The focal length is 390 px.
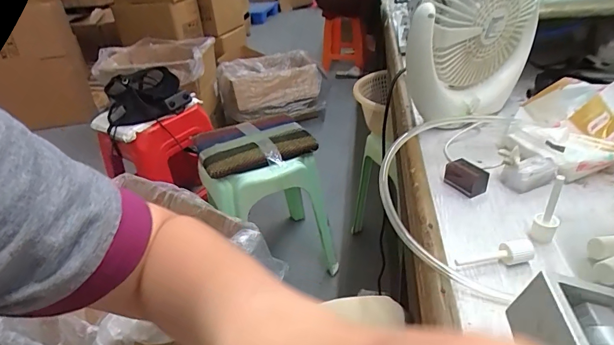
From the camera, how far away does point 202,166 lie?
1054 mm

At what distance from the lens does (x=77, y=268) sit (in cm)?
21.3

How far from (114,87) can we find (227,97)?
878 millimetres

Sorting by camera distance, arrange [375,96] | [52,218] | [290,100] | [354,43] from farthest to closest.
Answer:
[354,43], [290,100], [375,96], [52,218]

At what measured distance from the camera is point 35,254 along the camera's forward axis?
19.7 cm

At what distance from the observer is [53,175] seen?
0.694 feet

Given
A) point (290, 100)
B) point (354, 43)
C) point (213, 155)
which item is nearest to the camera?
point (213, 155)

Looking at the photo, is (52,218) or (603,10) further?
(603,10)

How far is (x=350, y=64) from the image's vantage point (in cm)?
277.0

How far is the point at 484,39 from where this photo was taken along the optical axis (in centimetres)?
49.1

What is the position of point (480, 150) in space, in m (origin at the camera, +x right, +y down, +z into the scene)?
(0.216, -0.028, 0.485)

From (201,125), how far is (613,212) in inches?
45.80

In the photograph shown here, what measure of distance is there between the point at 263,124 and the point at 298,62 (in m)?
0.998

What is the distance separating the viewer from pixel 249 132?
3.704ft

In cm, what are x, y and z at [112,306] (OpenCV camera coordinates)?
(-12.8, 8.9, 25.7)

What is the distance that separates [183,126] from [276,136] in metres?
0.397

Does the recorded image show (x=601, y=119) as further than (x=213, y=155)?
No

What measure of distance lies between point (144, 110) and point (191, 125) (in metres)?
0.157

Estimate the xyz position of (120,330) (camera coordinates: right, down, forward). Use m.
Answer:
(-0.265, 0.226, 0.554)

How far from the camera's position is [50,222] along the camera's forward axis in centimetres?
20.0

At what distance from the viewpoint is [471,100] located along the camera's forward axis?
20.55 inches

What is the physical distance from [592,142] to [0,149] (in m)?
0.511
